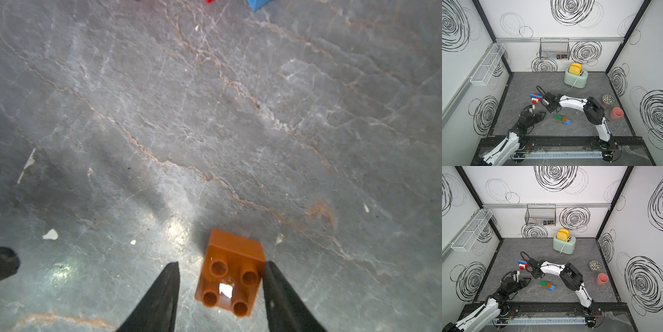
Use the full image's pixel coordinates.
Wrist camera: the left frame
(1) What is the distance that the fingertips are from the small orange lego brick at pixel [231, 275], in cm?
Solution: 0.6 cm.
